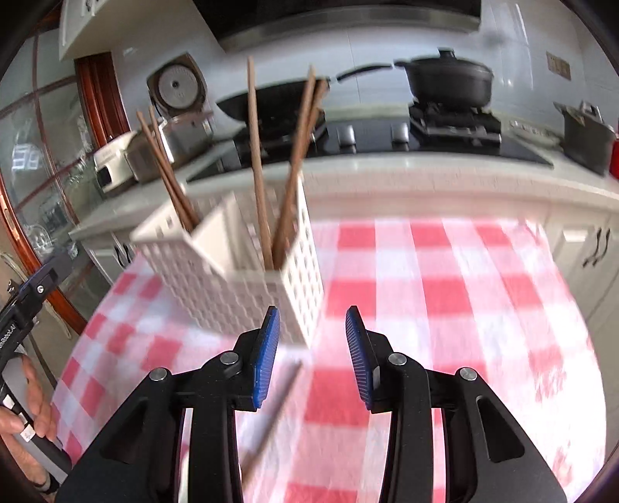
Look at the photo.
> What depth would a depth sensor at the camera report for the loose chopstick seen at 271,418 (cm)? Tell me briefly.
Close to 17.6 centimeters.
> distance from camera to the red checked cloth seen at 445,302 (cm)? Tell me briefly.
Approximately 23.5 centimeters.
> The lidded pot seen at 449,81 is how far from the camera (cm)? Answer in a sentence.
The camera is 34.5 centimeters from the lidded pot seen at 449,81.
> Let me know the depth of point 303,277. (Unit: cm) Answer in a sentence.
It's about 20.3 centimeters away.
> Checking: how far is point 357,351 from my camera right now (cm)? Answer in a sentence.
The camera is 9.1 centimeters from point 357,351.
